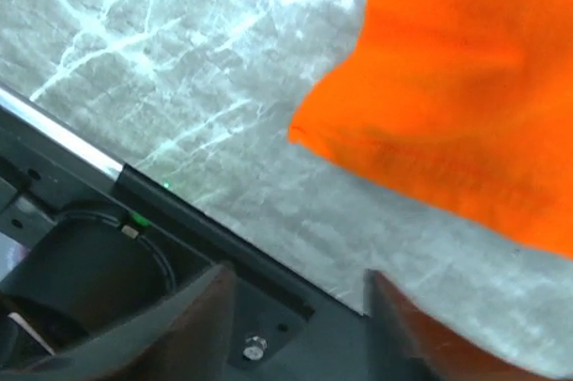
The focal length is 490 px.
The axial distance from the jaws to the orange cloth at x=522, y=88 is 0.05 metres.
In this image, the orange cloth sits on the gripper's right.
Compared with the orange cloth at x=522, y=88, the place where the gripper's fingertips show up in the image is lower.
